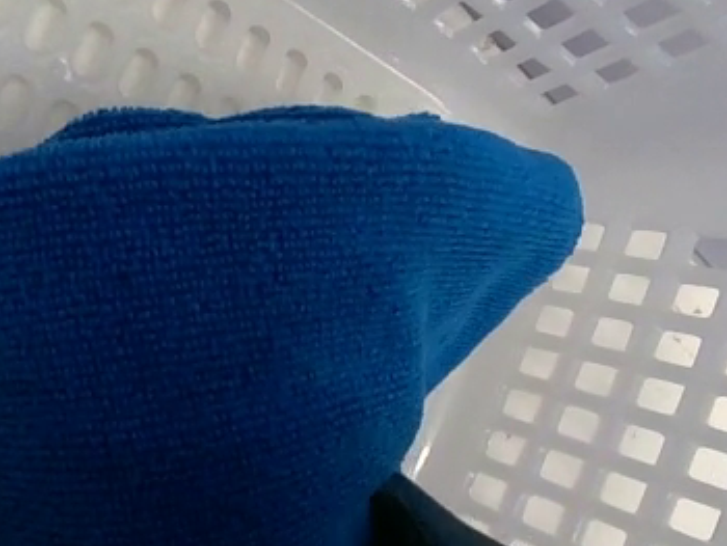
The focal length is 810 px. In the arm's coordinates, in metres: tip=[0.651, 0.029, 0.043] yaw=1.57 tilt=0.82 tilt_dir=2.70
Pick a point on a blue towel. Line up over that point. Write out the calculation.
Blue towel: pixel (156, 335)
Spot straight below the gripper: (201, 470)
Offset right in the image ≈ -0.027 m
Offset up in the image ≈ 0.032 m
Image right, in the arm's axes = (cos(yaw), sin(yaw)) = (cos(1.57), sin(1.57)) = (0.001, 1.000)
Image up, in the arm's axes = (-sin(yaw), cos(yaw)) = (-1.000, 0.001)
Move = offset right × image right + offset up × image up = -0.027 × (0.001, 1.000) + 0.032 × (-1.000, 0.001) = (-0.032, -0.027) m
New position = tip + move = (0.651, 0.029) + (-0.032, -0.027) = (0.619, 0.002) m
Distance to move = √((-0.032)² + (-0.027)²) = 0.042 m
Lined up to begin with (within 0.02 m)? 0.042 ≥ 0.02, so no
